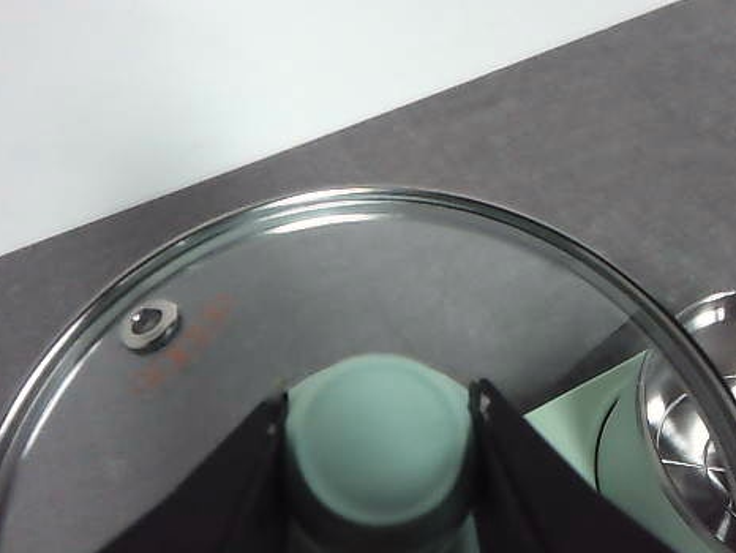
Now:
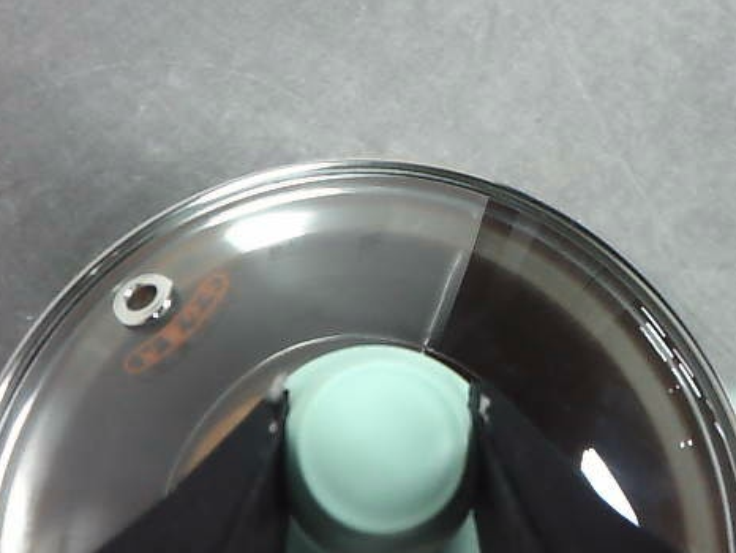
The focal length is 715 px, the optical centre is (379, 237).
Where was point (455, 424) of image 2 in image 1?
moved
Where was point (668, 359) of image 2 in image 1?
out of view
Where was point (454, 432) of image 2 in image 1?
moved
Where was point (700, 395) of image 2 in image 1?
out of view
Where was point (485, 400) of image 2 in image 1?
on the gripper
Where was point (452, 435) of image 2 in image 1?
moved
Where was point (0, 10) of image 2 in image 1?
[514, 149]
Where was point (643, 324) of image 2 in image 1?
out of view
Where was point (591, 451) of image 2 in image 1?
out of view
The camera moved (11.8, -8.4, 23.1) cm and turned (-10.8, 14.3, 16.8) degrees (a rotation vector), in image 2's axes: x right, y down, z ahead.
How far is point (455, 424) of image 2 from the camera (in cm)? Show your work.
In image 1: it moved, so can't triangulate
Depth by eye ≈ 10.7 cm
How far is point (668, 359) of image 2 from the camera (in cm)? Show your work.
In image 1: out of view, so can't triangulate
Depth by eye ≈ 15.6 cm
